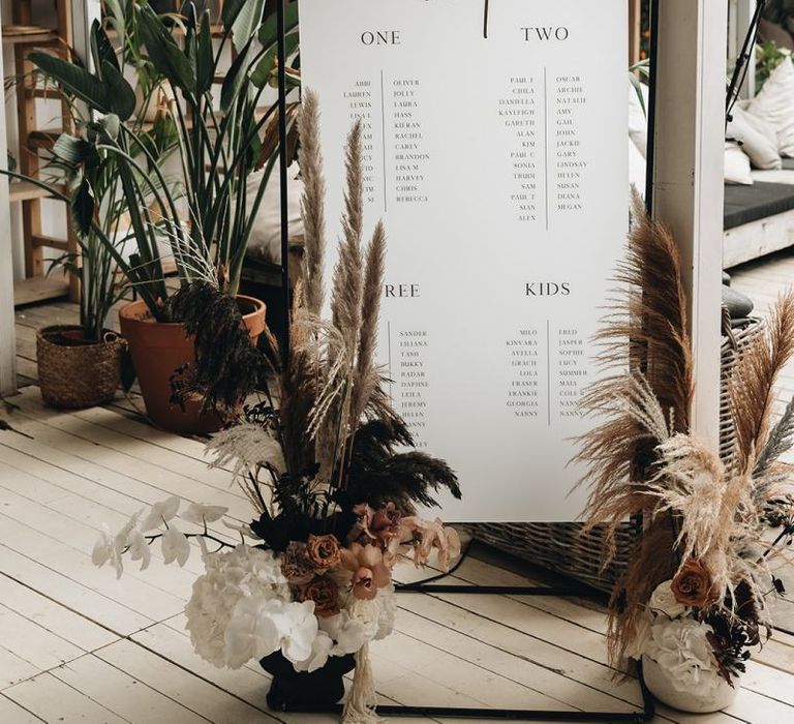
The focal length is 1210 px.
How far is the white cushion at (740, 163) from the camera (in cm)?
633.6
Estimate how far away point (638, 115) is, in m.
5.879
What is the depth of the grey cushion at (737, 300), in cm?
292.6
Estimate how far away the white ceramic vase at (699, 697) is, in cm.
225.4
